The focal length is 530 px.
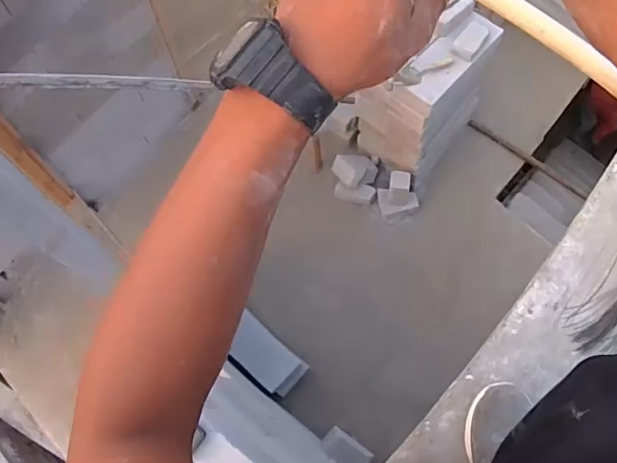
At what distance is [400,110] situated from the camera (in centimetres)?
216.4

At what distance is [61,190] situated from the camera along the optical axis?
8.257 feet

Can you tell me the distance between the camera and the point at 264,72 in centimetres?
25.2

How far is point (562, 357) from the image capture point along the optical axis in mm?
718

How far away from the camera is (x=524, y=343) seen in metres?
0.733

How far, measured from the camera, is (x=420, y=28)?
27.2cm

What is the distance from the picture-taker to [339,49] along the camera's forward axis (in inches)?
10.16

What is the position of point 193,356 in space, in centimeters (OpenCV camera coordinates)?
(-7.0, 7.5, 30.4)

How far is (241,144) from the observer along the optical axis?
269 mm

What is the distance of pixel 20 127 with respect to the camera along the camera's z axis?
198.3cm
